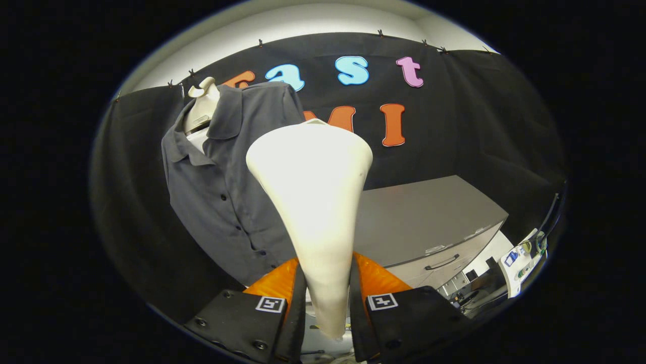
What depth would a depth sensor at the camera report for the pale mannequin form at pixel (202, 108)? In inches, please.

10.5 inches.

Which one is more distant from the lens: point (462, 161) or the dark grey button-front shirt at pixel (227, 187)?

Point (462, 161).

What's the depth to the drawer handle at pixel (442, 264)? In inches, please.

13.7 inches.

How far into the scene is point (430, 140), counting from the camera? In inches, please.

39.6 inches.

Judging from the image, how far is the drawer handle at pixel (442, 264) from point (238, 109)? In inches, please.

26.9 inches.

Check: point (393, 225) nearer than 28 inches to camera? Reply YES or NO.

YES.

